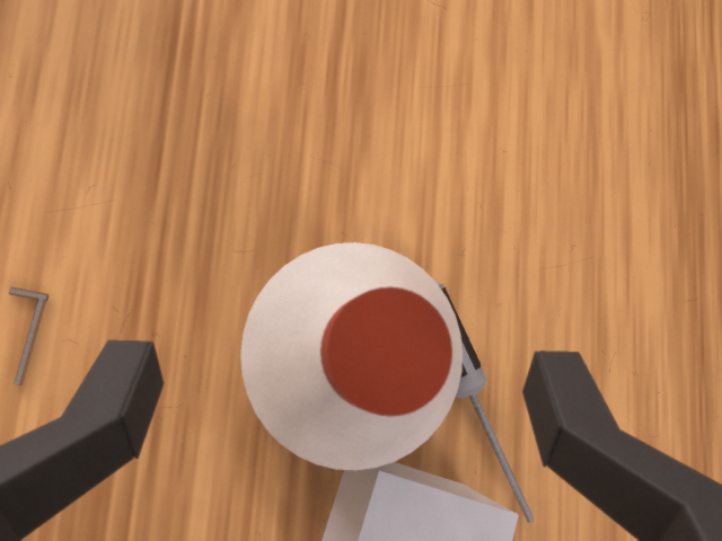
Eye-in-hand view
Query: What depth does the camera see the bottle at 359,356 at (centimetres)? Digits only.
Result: 13.5
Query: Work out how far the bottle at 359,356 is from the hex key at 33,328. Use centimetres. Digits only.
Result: 18.3
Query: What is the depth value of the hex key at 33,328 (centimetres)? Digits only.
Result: 25.3
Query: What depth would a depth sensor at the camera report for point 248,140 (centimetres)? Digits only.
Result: 28.7
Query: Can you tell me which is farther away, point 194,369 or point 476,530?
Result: point 194,369
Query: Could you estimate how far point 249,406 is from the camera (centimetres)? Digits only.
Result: 26.8
